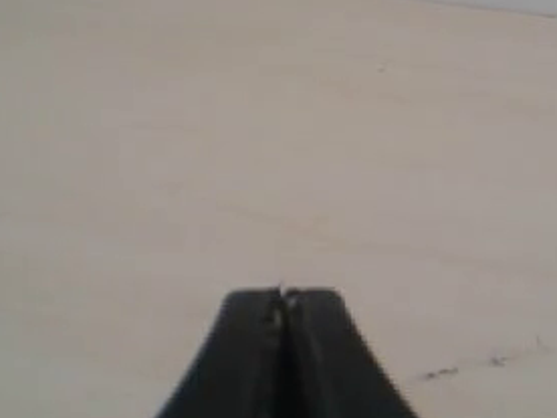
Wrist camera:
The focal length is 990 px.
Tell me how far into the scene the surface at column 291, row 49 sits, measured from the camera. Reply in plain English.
In this image, the depth of the surface at column 291, row 49 is roughly 0.614 m.
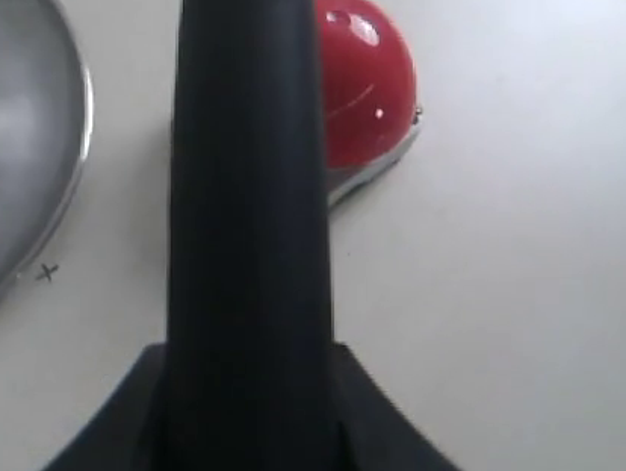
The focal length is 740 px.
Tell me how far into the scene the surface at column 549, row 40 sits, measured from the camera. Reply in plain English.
In this image, the depth of the surface at column 549, row 40 is roughly 0.418 m.
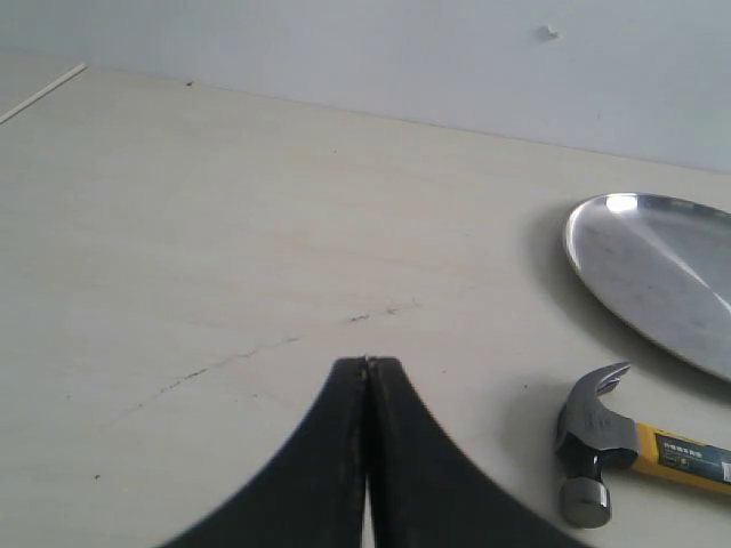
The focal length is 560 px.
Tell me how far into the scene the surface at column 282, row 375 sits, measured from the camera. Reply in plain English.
In this image, the depth of the surface at column 282, row 375 is roughly 0.336 m.
